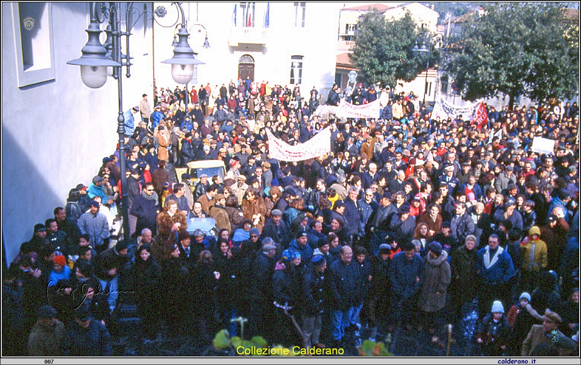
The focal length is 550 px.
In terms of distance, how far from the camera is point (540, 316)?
18.8 ft

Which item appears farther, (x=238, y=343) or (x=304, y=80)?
(x=304, y=80)

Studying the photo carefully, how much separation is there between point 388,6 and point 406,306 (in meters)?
38.2

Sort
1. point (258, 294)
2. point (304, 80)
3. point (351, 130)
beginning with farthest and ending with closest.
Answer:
point (304, 80)
point (351, 130)
point (258, 294)

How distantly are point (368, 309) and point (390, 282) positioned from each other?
0.65 meters

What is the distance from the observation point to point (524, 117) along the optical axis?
65.1ft

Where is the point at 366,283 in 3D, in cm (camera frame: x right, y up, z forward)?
(92, -124, 676)

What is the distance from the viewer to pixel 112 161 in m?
10.4

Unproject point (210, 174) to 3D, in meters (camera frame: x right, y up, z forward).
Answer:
(-1.66, 0.17, 11.49)

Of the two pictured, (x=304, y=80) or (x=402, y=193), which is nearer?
(x=402, y=193)

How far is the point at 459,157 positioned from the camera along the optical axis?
12672 millimetres

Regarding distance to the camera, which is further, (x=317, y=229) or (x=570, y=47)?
(x=570, y=47)

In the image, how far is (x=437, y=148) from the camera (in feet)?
42.8

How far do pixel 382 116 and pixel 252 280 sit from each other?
15.6 meters

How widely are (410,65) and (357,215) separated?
24.1 m

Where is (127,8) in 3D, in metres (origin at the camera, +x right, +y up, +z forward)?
(-2.31, 2.46, 7.86)

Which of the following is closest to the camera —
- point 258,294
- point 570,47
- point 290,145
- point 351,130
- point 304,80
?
point 258,294

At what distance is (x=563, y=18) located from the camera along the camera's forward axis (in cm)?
2262

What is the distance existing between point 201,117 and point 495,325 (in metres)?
12.1

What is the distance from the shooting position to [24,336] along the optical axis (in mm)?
5570

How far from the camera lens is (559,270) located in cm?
751

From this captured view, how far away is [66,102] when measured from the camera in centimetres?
1011

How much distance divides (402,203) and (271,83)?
21195mm
